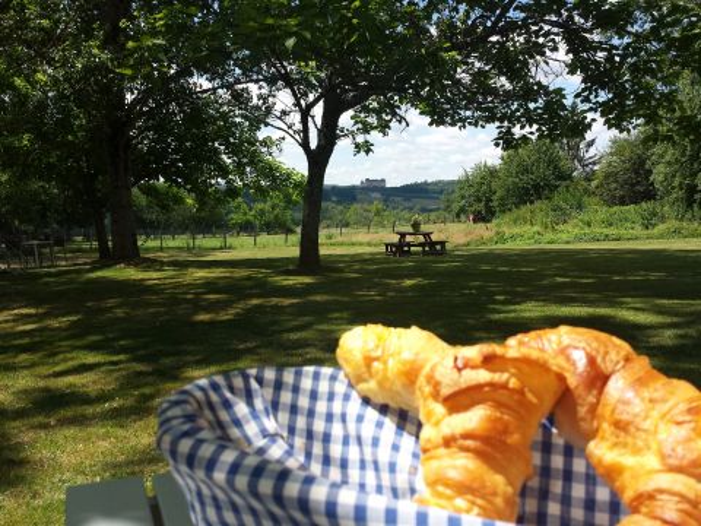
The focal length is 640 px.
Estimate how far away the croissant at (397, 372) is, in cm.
133.3
